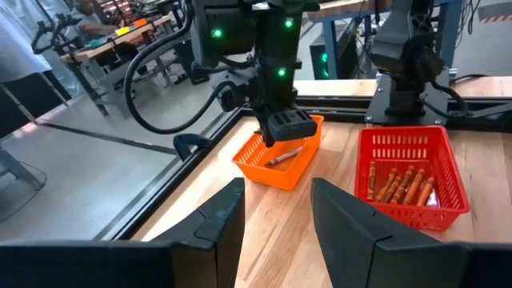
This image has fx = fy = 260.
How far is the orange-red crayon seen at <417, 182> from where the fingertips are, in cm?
Looks like 33.1 cm.
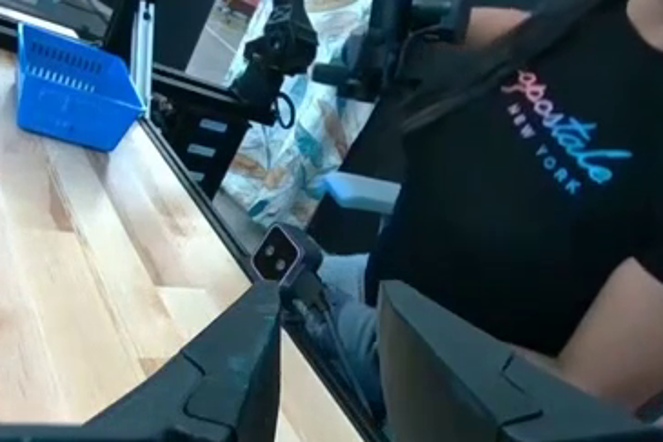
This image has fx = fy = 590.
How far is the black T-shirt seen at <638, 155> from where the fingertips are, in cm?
Looks like 41.5 cm.
